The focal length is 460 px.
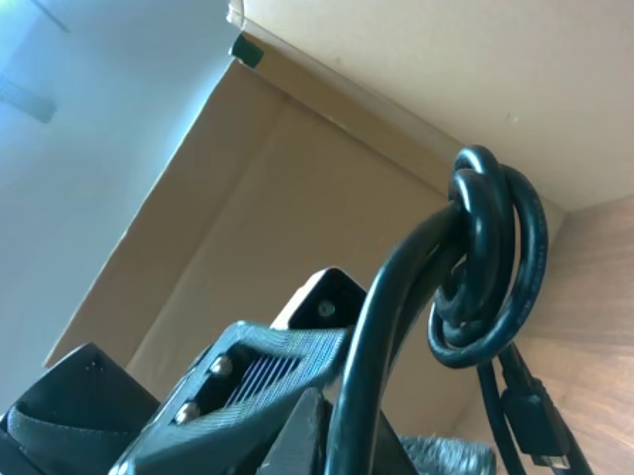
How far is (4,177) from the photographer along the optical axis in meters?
2.313

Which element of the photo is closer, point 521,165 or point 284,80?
point 521,165

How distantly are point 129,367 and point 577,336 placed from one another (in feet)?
2.601

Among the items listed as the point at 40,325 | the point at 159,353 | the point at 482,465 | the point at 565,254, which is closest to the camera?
the point at 482,465

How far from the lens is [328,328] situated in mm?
224

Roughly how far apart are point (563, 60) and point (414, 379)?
1.965 feet

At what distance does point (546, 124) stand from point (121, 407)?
27.08 inches

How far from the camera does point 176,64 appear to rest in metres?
2.360

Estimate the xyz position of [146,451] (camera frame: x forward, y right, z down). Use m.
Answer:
(0.145, -0.053, 0.067)

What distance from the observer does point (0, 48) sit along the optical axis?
2175 mm

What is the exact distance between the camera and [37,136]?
7.630 feet

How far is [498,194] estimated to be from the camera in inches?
3.95

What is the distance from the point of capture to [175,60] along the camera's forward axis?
2.360 m

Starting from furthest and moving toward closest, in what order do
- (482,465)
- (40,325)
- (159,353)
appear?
(40,325)
(159,353)
(482,465)

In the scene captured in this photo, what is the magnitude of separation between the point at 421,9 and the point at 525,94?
193 mm

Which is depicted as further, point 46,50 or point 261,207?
point 46,50

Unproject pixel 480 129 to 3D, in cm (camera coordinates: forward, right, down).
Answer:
(80.5, 29.2, -19.2)

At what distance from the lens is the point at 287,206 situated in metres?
0.912

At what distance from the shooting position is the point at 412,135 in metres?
0.912

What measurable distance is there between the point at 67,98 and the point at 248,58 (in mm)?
1807

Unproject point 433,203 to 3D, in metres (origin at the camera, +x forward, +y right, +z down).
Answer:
(0.903, 0.232, -0.068)

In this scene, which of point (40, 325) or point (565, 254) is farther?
point (40, 325)

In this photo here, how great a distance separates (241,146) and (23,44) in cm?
205.2
